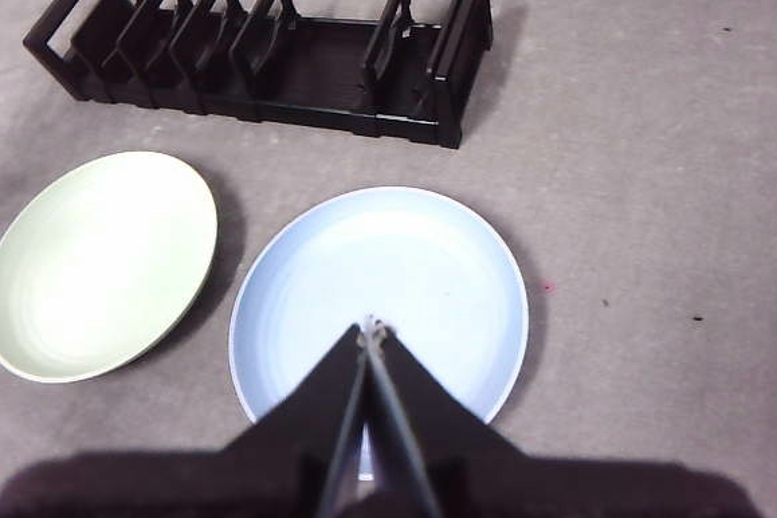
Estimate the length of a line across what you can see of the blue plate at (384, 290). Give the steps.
True size ~ 20.3 cm
Edge pixels: (235, 304), (528, 304)
Size in the image = 528 - 235 = 293 px
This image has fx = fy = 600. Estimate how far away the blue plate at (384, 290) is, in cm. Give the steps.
Depth = focal length * true size / size in the image = 600 * 20.3 / 293 = 41.6 cm
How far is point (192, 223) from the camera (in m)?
0.502
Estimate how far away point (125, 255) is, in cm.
50.0
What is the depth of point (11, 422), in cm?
44.6
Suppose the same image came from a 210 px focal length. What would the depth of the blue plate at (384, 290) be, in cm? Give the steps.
Depth = focal length * true size / size in the image = 210 * 20.3 / 293 = 14.5 cm
